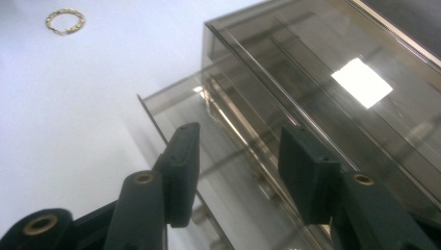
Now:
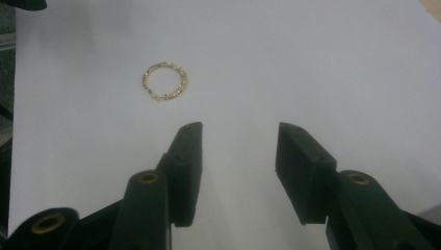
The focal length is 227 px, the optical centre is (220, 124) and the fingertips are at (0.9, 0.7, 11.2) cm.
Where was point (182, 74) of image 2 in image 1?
[79, 15]
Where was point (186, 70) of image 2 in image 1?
[82, 13]
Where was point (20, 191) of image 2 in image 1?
out of view
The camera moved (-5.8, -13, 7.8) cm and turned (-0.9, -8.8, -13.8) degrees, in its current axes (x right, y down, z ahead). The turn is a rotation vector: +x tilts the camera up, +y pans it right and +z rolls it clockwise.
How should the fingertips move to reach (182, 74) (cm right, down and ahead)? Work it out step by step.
In image 1: (79, 15)
Lens distortion: small
Corrected for the turn = (79, 15) rotated by (0.9, 8.8, 13.8) degrees = (150, -6)
Shift in y = -6 − 74 = -80 px
Pixels from centre = -6 − 124 = -130 px
Depth = (focal length × move down − pixels from centre × move ahead) / shift = (227 × (-13) − (-130) × 7.8) / (-80) = (-2951 − (-1014)) / (-80) = -1937 / (-80) = 24.2 cm
Right of the camera = (x − centre x) × depth / focal length = (182 − 220) × 24.2 / 227 = -4.1 cm
Down from the camera = (y − centre y) × depth / focal length = (74 − 124) × 24.2 / 227 = -5.3 cm
Offset = (right, down, depth) − fingertips = (-4.1, -5.3, 24.2) − (0.9, 0.7, 11.2) = (-5.0, -6.0, 13.0) cm
Is that point where the fingertips would close? no
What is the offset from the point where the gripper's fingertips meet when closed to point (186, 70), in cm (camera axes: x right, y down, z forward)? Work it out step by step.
In image 1: (82, 13)
Lens distortion: small
Corrected for the turn = (82, 13) rotated by (0.9, 8.8, 13.8) degrees = (153, -8)
Shift in y = -8 − 70 = -78 px
Pixels from centre = -8 − 124 = -132 px
Depth = (focal length × move down − pixels from centre × move ahead) / shift = (227 × (-13) − (-132) × 7.8) / (-78) = (-2951 − (-1029.6)) / (-78) = -1921.4 / (-78) = 24.6 cm
Right of the camera = (x − centre x) × depth / focal length = (186 − 220) × 24.6 / 227 = -3.7 cm
Down from the camera = (y − centre y) × depth / focal length = (70 − 124) × 24.6 / 227 = -5.9 cm
Offset = (right, down, depth) − fingertips = (-3.7, -5.9, 24.6) − (0.9, 0.7, 11.2) = (-4.6, -6.6, 13.4) cm
Is that point where the fingertips would close? no
